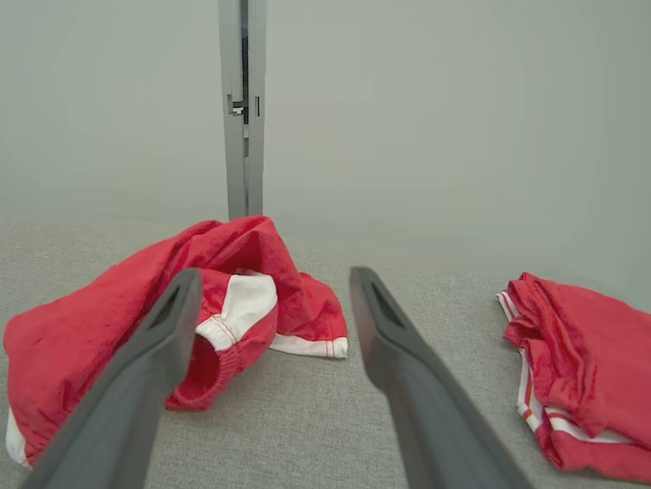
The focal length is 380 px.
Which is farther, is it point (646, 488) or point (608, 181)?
point (608, 181)

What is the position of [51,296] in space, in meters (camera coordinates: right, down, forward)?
(-0.261, 0.050, 0.319)

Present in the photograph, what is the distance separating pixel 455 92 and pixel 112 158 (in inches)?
26.99

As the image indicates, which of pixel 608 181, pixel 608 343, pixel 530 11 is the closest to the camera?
pixel 608 343

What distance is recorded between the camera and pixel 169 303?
93mm

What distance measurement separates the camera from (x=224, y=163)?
0.751 metres

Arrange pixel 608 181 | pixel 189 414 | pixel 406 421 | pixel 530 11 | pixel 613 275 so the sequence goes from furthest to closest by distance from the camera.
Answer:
1. pixel 613 275
2. pixel 608 181
3. pixel 530 11
4. pixel 189 414
5. pixel 406 421

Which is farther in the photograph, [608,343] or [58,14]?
[58,14]

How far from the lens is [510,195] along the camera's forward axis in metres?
0.749

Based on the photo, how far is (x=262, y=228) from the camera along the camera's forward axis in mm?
277

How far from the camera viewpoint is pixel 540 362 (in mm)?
304

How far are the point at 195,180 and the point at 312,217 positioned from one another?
0.262 m

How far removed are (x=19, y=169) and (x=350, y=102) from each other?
0.780 meters

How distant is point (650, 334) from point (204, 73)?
0.710 metres

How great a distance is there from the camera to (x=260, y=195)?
30.64 inches

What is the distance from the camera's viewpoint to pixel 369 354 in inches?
3.55

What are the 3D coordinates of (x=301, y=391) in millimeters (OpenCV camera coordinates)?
(-17, 106, 271)

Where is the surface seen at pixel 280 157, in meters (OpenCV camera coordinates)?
(-0.089, -0.172, 0.737)

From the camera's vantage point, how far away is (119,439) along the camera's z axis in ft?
0.191

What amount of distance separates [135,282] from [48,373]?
0.221 ft

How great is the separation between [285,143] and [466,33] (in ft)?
1.116

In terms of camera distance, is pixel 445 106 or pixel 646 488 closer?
pixel 646 488

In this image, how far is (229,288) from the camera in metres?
0.245
